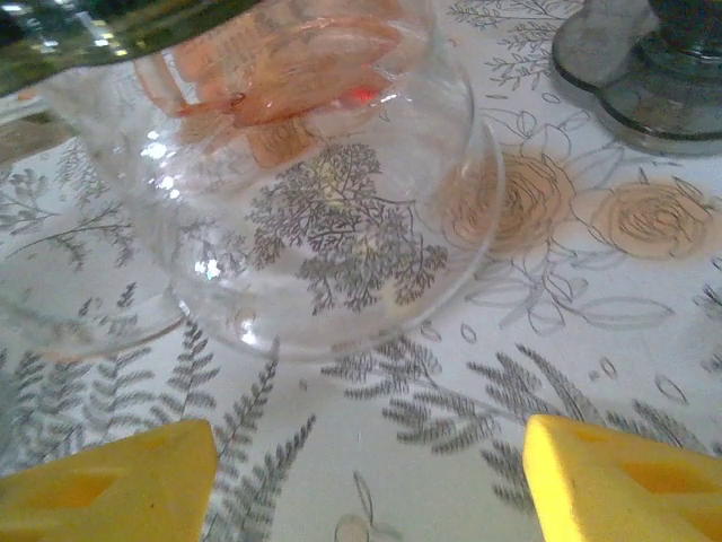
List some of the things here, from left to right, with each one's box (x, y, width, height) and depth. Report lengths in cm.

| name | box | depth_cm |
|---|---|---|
| clear glass cup | [0, 93, 184, 267] | 18.1 |
| clear glass teapot | [38, 0, 465, 358] | 17.0 |
| gray glass stand | [552, 0, 170, 155] | 13.6 |

